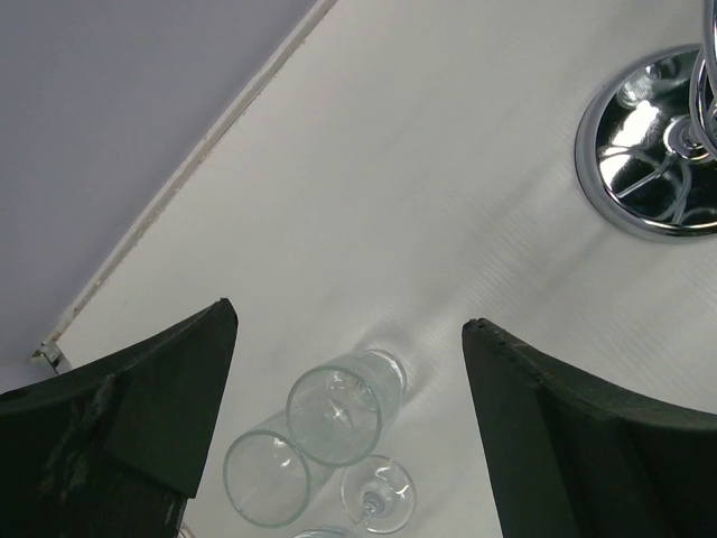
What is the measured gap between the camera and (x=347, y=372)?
0.941 feet

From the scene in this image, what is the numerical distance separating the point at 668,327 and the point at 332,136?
1.070 feet

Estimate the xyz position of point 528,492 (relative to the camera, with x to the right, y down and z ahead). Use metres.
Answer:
(0.036, 0.047, 0.094)

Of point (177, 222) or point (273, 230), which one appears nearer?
point (273, 230)

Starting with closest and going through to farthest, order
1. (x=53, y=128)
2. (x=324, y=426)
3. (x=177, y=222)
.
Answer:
(x=324, y=426)
(x=53, y=128)
(x=177, y=222)

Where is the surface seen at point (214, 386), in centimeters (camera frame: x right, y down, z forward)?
(-4.5, 3.4, 13.5)

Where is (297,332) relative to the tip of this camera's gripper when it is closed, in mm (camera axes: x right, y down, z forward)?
(-55, 37, 271)

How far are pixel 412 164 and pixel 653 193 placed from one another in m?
0.189

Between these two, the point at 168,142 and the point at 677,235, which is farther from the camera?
the point at 168,142

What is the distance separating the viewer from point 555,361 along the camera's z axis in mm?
101

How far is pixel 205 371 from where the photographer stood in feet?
0.420

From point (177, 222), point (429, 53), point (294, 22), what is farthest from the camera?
point (177, 222)

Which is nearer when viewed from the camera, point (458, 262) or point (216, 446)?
point (458, 262)

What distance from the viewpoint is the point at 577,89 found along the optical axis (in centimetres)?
35.8

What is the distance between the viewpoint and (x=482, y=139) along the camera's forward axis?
378mm

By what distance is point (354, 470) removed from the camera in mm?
399

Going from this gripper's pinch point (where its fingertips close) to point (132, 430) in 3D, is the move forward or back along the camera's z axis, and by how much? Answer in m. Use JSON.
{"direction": "back", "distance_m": 0.063}

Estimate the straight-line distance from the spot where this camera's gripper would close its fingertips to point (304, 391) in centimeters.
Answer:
17.0

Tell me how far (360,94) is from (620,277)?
275 millimetres

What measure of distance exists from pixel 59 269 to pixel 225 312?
407mm

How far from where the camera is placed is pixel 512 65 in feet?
1.221

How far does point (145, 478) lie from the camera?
3.59 inches

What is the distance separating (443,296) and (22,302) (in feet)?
1.397

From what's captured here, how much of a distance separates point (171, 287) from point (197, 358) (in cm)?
37.1

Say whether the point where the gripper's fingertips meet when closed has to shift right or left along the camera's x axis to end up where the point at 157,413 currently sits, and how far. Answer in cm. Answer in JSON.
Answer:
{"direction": "left", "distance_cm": 3.9}

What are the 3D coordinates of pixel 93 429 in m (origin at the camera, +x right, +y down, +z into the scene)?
(-0.046, 0.026, 0.074)

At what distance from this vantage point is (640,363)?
341 mm
